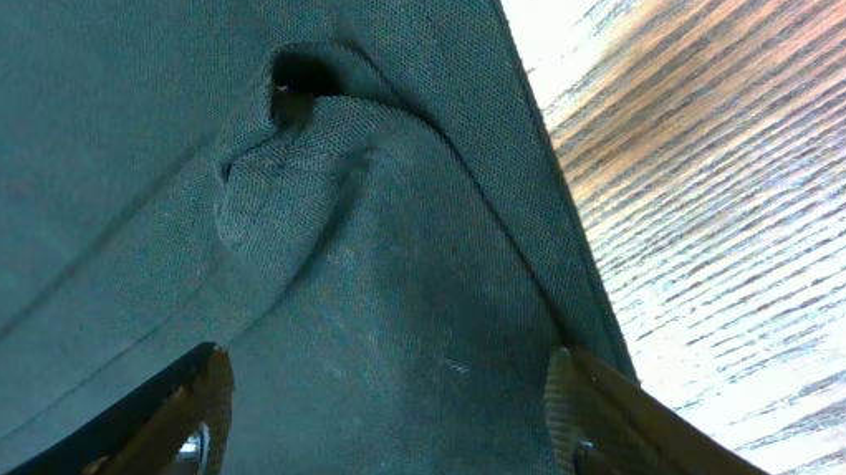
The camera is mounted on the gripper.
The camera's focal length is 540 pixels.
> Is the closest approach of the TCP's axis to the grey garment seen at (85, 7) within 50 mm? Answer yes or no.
No
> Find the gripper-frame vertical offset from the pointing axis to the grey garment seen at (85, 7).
Up: 0.050 m
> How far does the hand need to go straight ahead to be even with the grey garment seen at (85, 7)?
About 0.101 m
